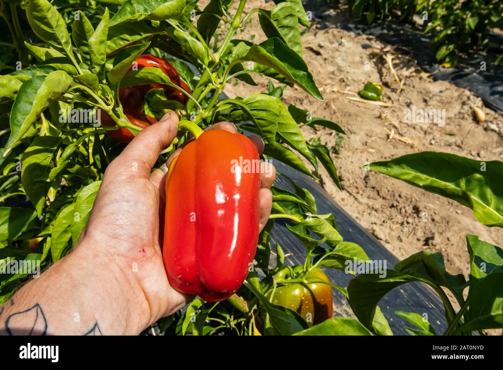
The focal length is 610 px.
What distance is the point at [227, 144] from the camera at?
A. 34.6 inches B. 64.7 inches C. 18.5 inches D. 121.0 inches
C
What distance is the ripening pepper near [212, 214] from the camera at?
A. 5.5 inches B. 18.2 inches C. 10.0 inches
B
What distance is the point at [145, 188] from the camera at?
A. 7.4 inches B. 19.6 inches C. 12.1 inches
B
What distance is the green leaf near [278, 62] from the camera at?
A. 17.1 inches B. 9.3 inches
A
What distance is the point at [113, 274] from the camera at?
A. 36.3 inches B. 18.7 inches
B
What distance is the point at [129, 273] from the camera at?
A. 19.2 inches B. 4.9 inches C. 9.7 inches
A
